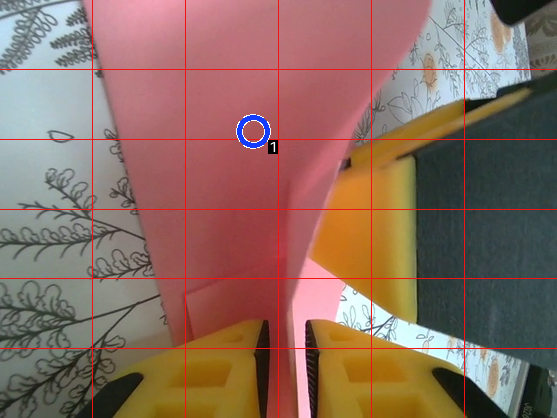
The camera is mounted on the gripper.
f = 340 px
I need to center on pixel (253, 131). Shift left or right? left
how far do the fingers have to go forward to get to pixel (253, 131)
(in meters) 0.031
